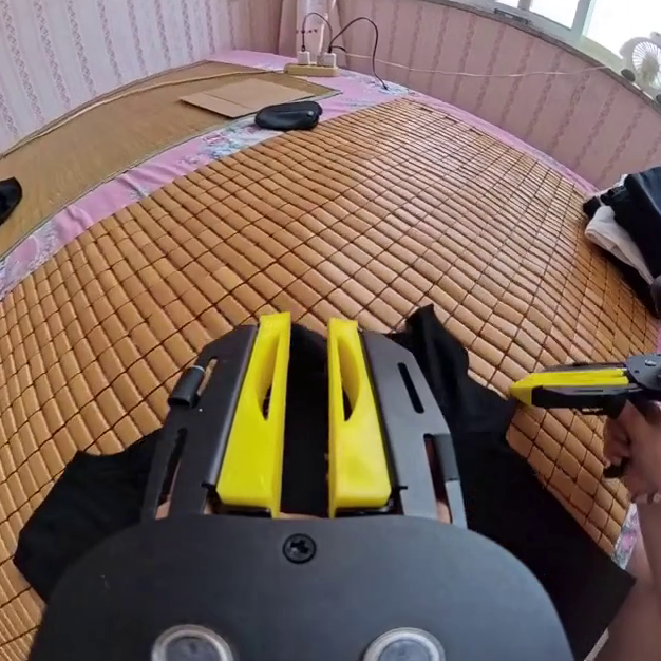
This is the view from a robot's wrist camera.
Roughly how far is pixel column 310, row 73 from pixel column 235, row 58 in the actual scene? Round it. 57 cm.
Guess how far pixel column 136, row 102 is from the lens. Round it. 75 cm.
What is the distance between the camera and pixel column 310, row 73? Round it. 89 cm.
What's the z-distance of pixel column 102, row 218 from the camera? Round it. 42 cm.
Okay, how far behind pixel column 394, row 188 does pixel column 235, row 58 sit? Round it. 56 cm.
How far away does pixel column 485, row 235 sit from the point where this was shot? Round it. 46 cm.
